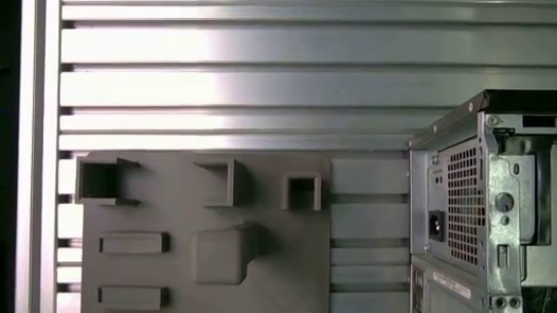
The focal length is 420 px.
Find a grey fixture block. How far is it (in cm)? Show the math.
Location: (222, 256)
Opposite edges: (223, 229), (225, 283)
Apparent size = sqrt((225 - 223)^2 + (283 - 229)^2) = 54 px
Actual size: about 3.0 cm
Depth = focal length * actual size / apparent size = 420 * 3.0 / 54 = 23.3 cm
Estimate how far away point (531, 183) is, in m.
0.209
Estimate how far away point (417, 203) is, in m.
0.368
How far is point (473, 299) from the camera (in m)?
0.223
